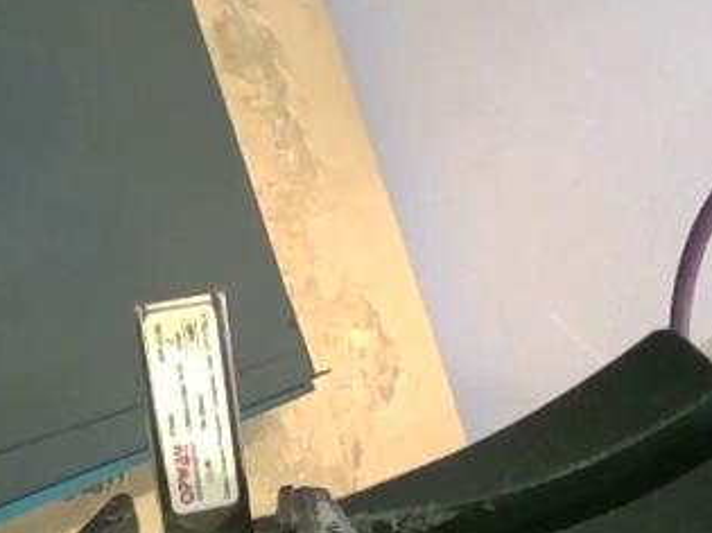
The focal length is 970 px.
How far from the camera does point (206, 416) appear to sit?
0.448 ft

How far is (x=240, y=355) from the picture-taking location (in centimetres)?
43.1

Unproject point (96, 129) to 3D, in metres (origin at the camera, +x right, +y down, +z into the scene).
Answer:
(-0.105, -0.055, 0.389)

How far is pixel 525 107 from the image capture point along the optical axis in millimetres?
733

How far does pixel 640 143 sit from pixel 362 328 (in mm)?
237

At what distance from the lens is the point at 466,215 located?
0.756 metres

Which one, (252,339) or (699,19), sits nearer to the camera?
(252,339)

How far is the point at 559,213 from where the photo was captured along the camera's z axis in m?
0.725

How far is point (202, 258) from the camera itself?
42.9 cm

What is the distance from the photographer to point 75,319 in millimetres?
346

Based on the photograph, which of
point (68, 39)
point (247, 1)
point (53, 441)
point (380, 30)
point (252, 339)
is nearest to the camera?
point (53, 441)

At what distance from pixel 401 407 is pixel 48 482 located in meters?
0.372

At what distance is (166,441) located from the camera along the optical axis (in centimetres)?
13.5

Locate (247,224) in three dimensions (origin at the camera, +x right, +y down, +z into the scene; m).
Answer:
(-0.053, -0.020, 0.473)

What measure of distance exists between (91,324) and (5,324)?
4.1 cm

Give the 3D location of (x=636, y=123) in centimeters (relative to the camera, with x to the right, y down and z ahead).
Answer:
(19.2, -9.8, 70.0)

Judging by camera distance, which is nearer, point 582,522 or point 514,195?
point 582,522

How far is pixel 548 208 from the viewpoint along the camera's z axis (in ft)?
2.394

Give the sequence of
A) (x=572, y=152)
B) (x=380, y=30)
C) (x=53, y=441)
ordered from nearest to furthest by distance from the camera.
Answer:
(x=53, y=441)
(x=572, y=152)
(x=380, y=30)

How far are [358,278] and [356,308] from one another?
0.026 meters

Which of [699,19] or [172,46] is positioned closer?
[172,46]

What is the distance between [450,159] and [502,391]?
18.2 centimetres

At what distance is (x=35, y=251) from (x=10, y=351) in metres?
0.041
